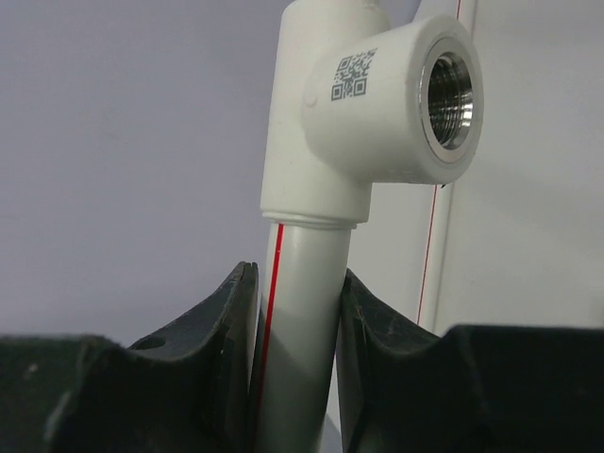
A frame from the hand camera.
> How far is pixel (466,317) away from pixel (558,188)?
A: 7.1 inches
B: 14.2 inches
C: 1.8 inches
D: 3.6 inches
A
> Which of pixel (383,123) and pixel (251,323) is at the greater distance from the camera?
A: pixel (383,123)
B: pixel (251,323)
B
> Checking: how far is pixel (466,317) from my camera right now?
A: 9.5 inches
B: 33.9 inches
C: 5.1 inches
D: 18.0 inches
D
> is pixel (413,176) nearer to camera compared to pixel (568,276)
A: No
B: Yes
B
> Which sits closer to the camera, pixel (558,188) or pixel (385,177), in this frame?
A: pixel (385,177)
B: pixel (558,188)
A
